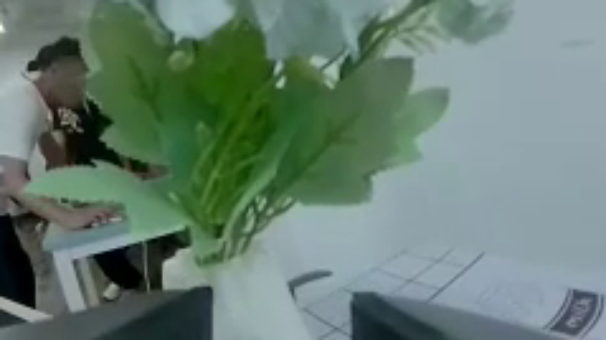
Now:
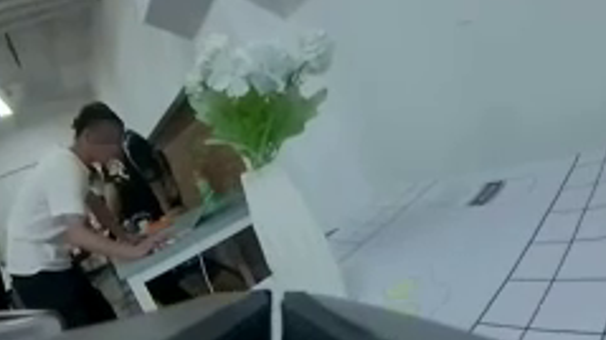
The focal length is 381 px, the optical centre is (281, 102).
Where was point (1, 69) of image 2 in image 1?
out of view
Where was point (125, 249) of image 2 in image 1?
[62, 214]
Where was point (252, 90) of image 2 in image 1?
[256, 44]
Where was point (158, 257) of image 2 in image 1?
[98, 234]
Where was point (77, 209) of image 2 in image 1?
[20, 153]
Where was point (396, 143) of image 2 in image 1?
[424, 181]
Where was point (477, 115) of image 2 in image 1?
[556, 178]
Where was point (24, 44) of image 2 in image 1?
out of view
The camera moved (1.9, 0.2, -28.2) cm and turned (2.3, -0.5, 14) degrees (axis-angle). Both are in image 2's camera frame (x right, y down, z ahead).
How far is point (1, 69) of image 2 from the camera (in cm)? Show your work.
Match in image 1: out of view, so can't triangulate
Depth by eye ≈ 417.6 cm
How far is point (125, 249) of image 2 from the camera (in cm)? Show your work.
Match in image 1: (62, 214)
Lens distortion: too large to triangulate
Depth by eye ≈ 148.1 cm
